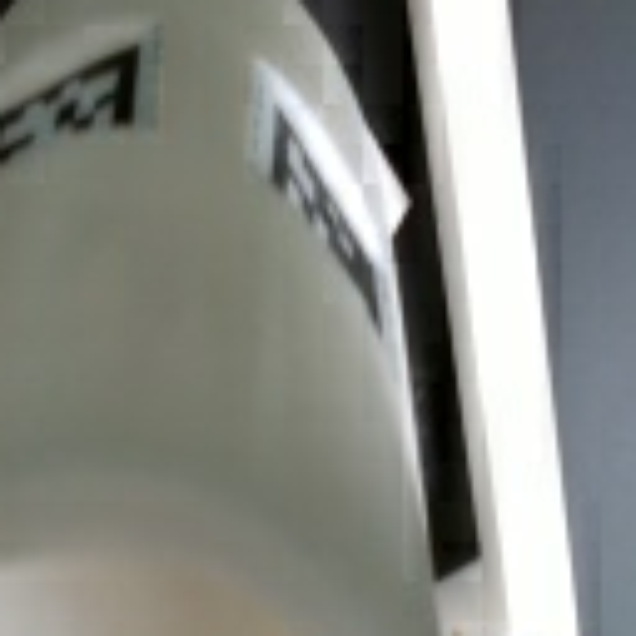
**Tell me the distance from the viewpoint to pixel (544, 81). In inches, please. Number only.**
9.4

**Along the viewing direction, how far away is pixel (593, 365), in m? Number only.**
0.253

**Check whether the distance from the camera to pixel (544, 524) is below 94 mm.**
no

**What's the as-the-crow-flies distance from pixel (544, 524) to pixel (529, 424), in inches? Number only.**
0.7

